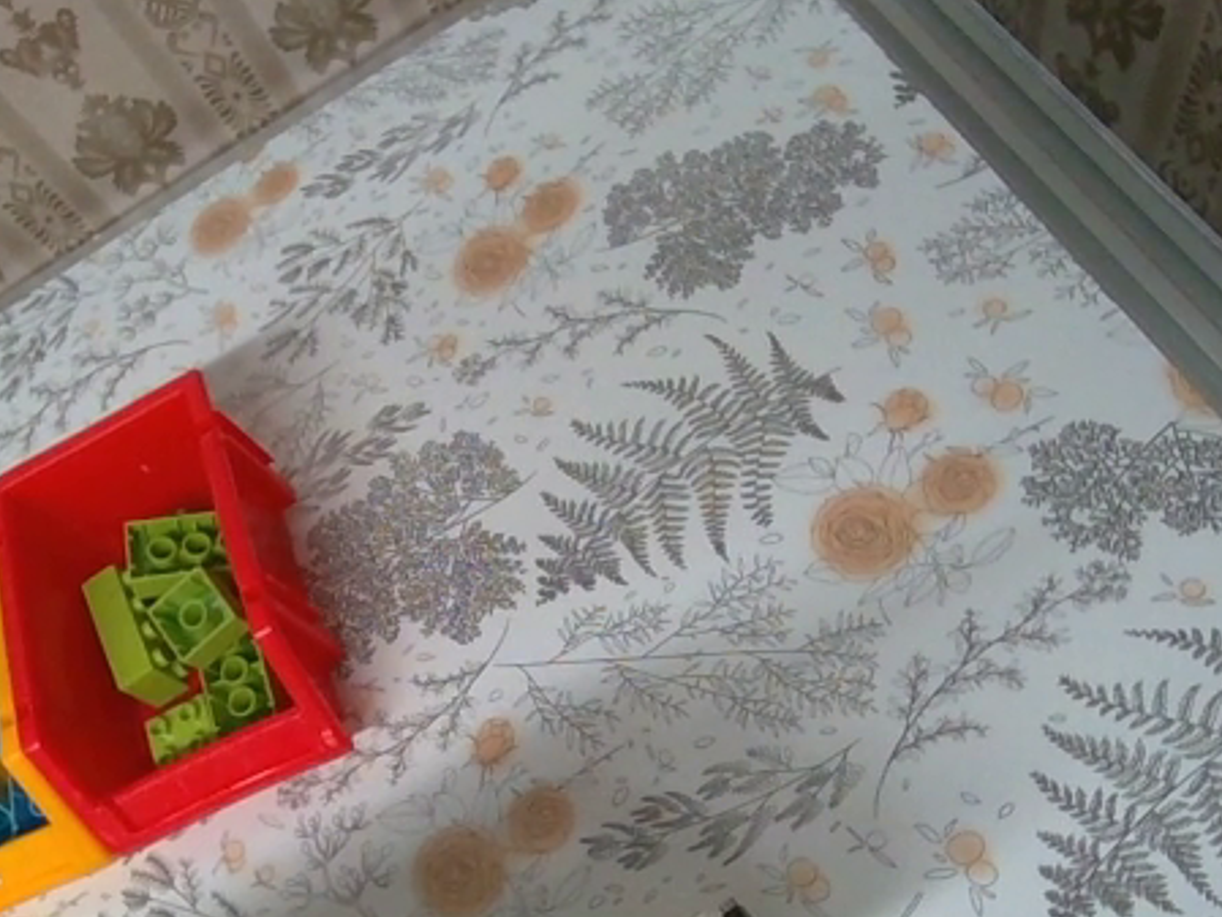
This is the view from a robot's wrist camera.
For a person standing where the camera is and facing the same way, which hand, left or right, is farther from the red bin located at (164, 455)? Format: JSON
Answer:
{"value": "right"}
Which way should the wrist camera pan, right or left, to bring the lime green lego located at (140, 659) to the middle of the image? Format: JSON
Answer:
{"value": "left"}
